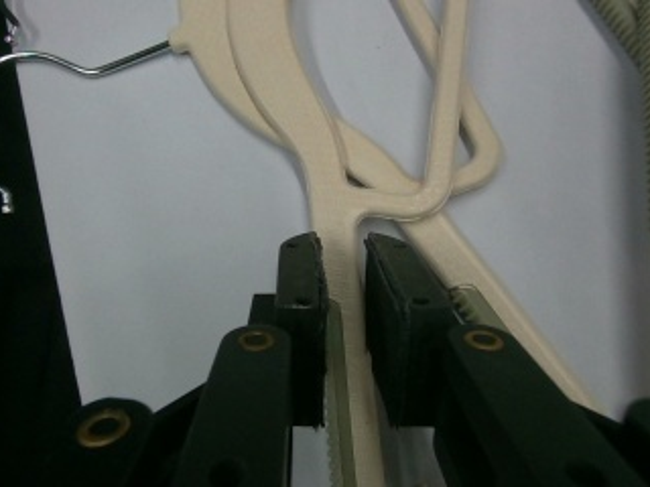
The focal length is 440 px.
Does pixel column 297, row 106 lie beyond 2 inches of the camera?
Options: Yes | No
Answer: Yes
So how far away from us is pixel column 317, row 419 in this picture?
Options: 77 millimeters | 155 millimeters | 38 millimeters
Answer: 77 millimeters
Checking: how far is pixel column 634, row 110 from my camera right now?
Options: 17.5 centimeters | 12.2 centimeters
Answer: 12.2 centimeters
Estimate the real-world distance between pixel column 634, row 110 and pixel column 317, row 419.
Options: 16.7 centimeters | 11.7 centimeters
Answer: 11.7 centimeters
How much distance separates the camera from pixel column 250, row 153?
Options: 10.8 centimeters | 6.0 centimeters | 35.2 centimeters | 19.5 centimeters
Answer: 10.8 centimeters
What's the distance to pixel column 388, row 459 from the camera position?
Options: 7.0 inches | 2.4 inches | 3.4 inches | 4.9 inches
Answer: 3.4 inches
